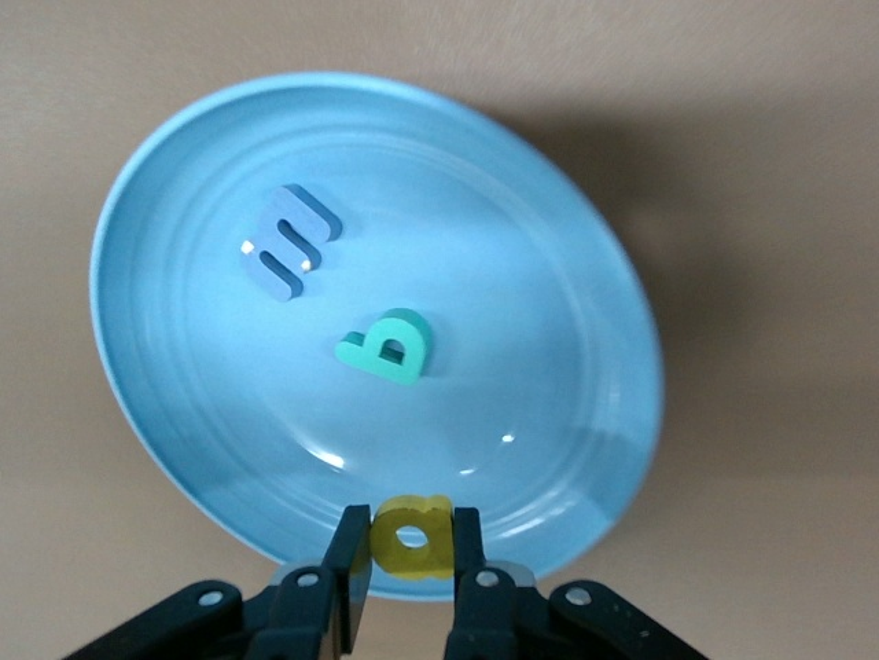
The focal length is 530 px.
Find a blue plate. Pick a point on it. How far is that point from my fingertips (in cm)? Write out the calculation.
Where the fingertips would meet: pixel (410, 537), depth ≈ 16.4 cm
Blue plate: pixel (208, 413), depth ≈ 21.3 cm
Ahead = object depth − fingertip depth = 21.3 − 16.4 = 4.9 cm
Right of the fingertips ≈ -8.4 cm
Down from the fingertips ≈ -3.1 cm
Distance = √(ahead² + right² + down²) = √(4.9² + (-8.4)² + (-3.1)²) = 10.2 cm
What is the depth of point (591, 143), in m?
0.155
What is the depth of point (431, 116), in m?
0.139
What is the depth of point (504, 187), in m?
0.151
